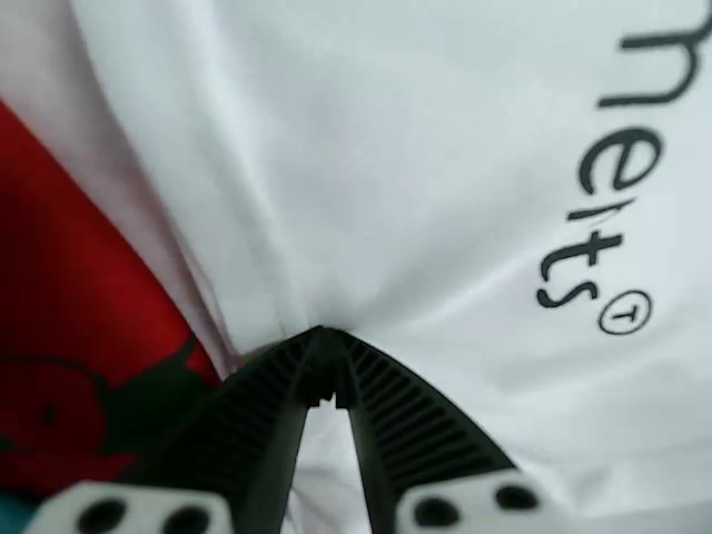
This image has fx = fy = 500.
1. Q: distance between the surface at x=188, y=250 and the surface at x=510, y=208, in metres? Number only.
0.075
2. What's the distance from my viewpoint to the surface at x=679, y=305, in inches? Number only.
5.8
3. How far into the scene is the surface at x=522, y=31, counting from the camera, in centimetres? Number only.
9.8
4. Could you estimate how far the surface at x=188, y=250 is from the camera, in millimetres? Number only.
113
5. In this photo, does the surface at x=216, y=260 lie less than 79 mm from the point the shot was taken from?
Nope.
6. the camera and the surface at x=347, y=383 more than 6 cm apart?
Yep.
